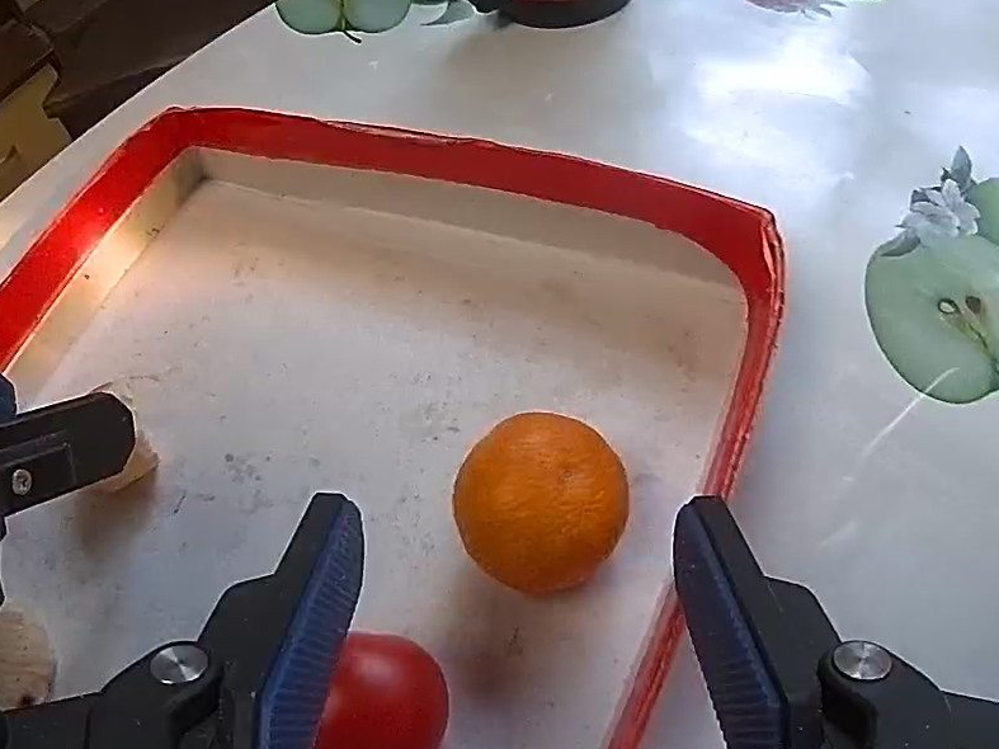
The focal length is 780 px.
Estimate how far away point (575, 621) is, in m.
0.15
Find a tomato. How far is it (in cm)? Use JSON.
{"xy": [382, 724], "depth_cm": 12.0}
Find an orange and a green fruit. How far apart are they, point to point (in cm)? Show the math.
Orange: pixel (538, 500), depth ≈ 14.0 cm
Green fruit: pixel (961, 316), depth ≈ 18.0 cm
Gap in the image plane ≈ 11.7 cm
Depth gap = 18.0 - 14.0 = 4.0 cm
Distance = √(gap in the image plane² + depth gap²) = √(11.7² + 4.0²) = 12.4 cm
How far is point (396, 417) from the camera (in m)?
0.19
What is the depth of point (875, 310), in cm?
18.6
